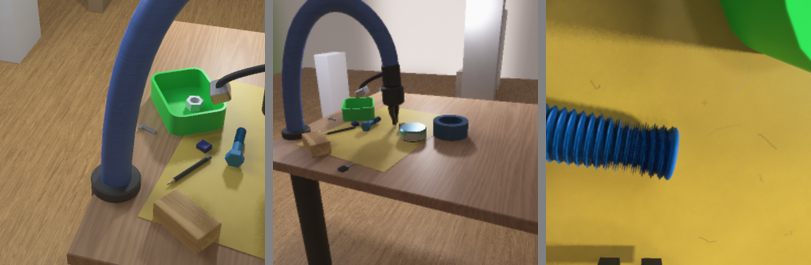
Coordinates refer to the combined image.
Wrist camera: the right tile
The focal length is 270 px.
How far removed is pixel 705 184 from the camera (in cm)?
12.2

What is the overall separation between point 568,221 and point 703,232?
67mm

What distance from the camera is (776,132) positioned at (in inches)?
4.50

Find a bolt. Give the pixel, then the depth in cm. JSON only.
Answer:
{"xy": [546, 131], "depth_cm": 8.1}

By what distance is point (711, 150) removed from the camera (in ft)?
0.378

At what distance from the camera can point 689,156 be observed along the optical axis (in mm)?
115

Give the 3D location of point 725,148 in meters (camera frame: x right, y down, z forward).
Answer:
(0.020, 0.007, 0.115)

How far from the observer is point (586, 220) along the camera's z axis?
125mm

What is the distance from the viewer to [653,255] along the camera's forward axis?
0.454 ft

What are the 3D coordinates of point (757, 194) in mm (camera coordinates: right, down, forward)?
(37, 29, 127)

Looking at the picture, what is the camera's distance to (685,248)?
0.453 ft

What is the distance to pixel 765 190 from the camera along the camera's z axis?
127 millimetres
